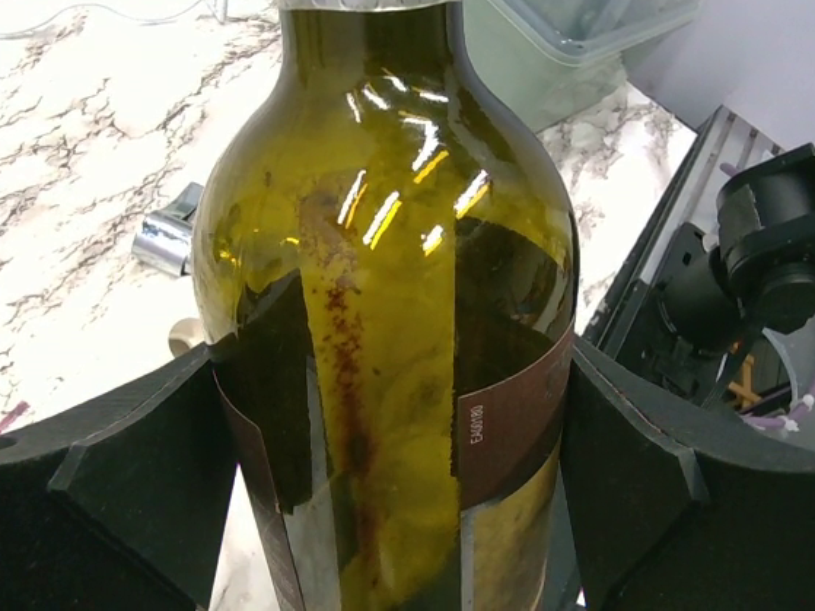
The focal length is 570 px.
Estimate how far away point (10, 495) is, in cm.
6.1
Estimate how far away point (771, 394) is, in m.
0.433
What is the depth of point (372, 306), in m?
0.083
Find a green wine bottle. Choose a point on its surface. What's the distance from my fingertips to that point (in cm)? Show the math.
Where the fingertips would meet: at (400, 340), depth ≈ 14.9 cm
Green wine bottle: at (387, 260), depth ≈ 8.2 cm
Ahead = object depth − fingertip depth = 8.2 − 14.9 = -6.7 cm
Right of the fingertips ≈ 0.1 cm
Down from the fingertips ≈ -2.0 cm
Distance = √(ahead² + right² + down²) = √((-6.7)² + 0.1² + (-2.0)²) = 7.0 cm
